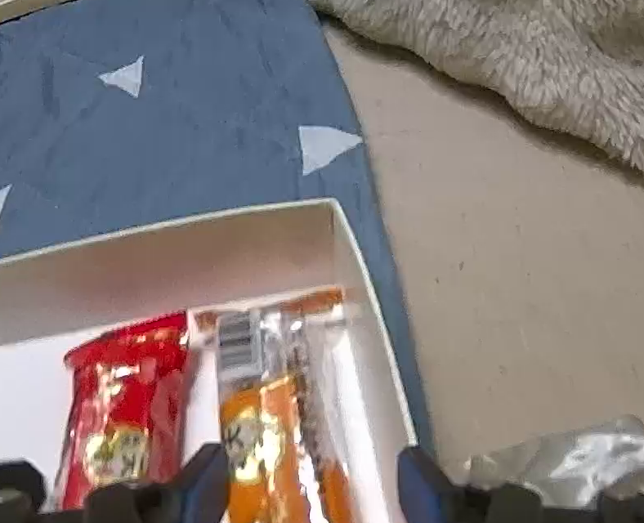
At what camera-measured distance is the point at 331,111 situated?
0.35 metres

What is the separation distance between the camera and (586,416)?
24.6 cm

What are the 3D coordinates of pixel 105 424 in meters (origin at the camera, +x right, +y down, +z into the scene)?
(-0.080, 0.059, 0.208)

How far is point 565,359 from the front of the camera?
0.27 metres

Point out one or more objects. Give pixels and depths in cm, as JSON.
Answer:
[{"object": "white box", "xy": [55, 271], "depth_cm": 24.9}]

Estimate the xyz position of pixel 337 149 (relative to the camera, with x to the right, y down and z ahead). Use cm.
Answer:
(0.9, -6.0, 32.5)

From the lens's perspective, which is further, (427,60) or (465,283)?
(427,60)

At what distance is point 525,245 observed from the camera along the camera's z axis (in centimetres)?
30.7

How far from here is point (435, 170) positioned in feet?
1.13

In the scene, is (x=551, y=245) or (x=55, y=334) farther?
(x=551, y=245)

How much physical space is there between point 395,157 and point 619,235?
0.14m

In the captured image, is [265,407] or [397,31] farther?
[397,31]

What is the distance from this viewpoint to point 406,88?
0.39 metres

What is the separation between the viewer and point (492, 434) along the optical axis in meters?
0.24

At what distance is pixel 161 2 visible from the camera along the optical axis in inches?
17.38

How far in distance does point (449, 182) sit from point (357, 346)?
13.6cm

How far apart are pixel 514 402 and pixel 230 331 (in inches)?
4.98

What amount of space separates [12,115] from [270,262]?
9.62 inches
